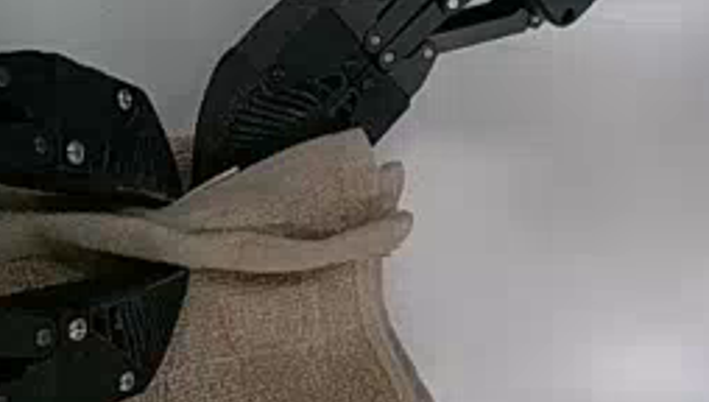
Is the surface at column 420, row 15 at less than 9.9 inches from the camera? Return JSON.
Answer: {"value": true}
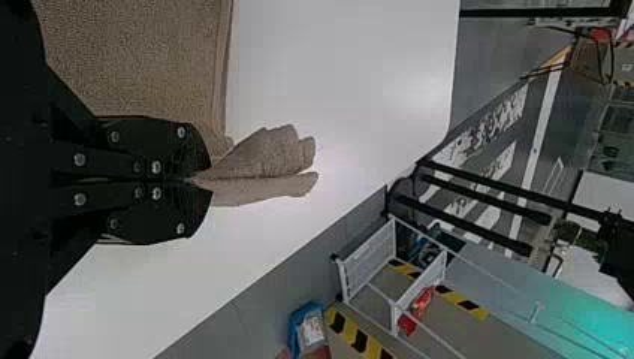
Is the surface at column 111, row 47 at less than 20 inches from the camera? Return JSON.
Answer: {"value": true}
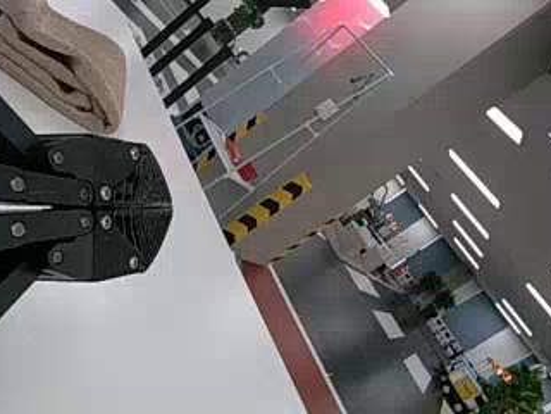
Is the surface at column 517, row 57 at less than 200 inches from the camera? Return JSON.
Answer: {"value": true}
